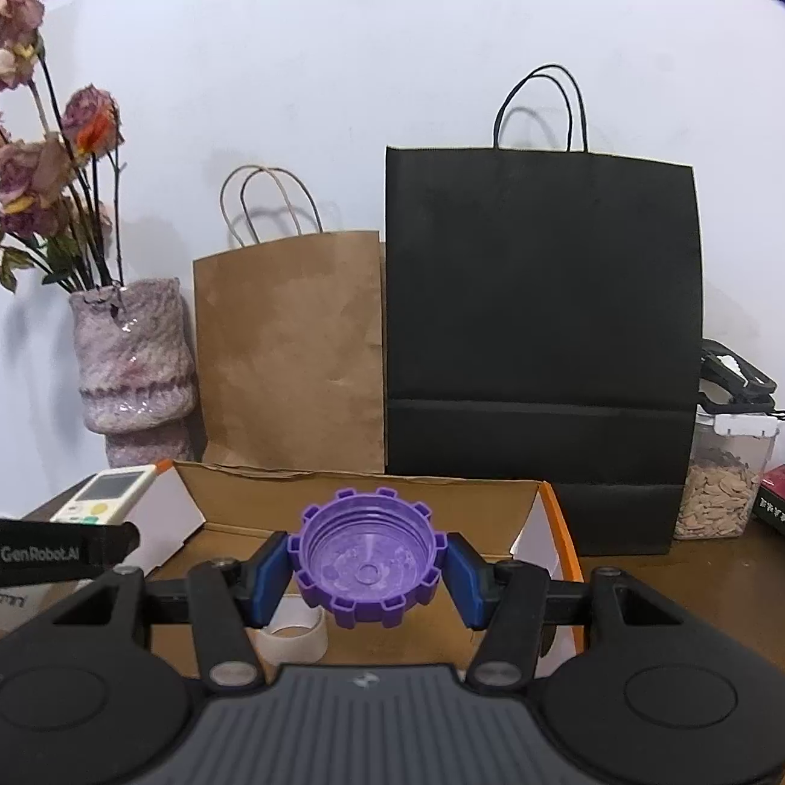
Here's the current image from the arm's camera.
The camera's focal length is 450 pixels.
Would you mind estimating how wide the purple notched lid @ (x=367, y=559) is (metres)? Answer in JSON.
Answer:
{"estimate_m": 0.046}
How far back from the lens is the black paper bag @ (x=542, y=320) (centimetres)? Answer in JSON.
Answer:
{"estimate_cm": 30.8}
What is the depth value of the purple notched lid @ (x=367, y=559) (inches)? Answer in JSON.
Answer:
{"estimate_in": 5.7}
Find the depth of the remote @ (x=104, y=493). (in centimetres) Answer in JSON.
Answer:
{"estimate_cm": 21.6}
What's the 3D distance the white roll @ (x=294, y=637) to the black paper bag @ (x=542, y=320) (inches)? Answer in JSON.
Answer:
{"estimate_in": 10.8}
